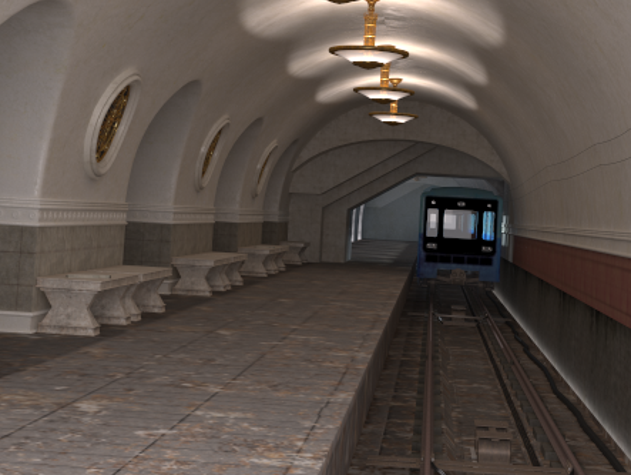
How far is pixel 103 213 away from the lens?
14.0m

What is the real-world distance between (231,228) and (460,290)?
21.2m

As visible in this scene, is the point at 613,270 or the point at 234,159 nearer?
the point at 613,270

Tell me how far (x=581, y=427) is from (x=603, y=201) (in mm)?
2542

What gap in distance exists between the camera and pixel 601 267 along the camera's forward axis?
1456 cm

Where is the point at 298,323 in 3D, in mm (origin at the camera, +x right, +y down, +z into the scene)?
(-187, 947, 14319)

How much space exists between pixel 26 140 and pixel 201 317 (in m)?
3.50

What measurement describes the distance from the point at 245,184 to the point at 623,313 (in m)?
12.1

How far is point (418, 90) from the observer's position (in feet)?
88.9

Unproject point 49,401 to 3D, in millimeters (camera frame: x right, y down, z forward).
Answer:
(-1628, 993, 7922)

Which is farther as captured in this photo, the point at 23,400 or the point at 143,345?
the point at 143,345

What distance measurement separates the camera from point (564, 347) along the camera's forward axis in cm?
1910

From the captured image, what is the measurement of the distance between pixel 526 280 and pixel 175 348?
17.2m

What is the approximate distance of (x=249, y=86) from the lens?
1918cm

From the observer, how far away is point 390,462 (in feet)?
37.6

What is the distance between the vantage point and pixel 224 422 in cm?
748

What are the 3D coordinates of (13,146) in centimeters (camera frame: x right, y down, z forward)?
(-278, -85, 1172)

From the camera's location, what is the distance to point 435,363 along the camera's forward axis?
64.1 ft

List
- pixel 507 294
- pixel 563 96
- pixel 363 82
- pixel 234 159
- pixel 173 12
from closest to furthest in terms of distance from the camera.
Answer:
pixel 173 12, pixel 563 96, pixel 234 159, pixel 363 82, pixel 507 294

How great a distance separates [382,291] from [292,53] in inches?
175

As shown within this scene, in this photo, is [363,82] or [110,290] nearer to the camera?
[110,290]

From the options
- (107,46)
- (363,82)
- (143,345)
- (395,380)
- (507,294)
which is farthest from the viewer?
(507,294)

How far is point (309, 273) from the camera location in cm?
2605
